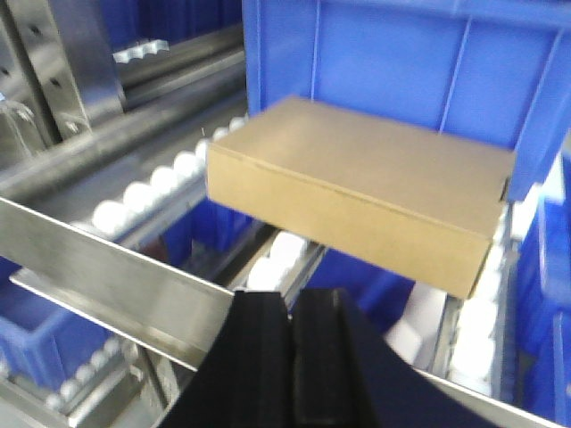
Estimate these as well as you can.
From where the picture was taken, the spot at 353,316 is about 96 millimetres away.
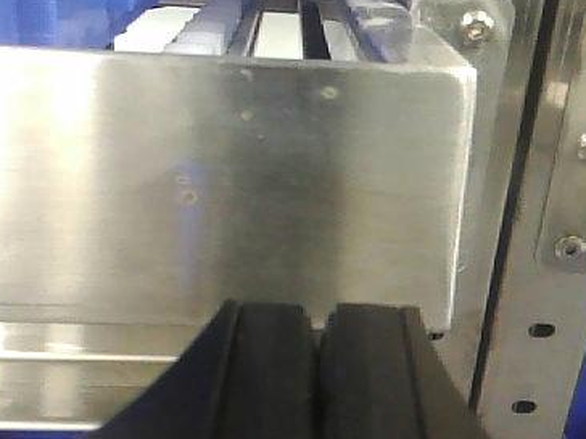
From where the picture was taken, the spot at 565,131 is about 331 millimetres away.
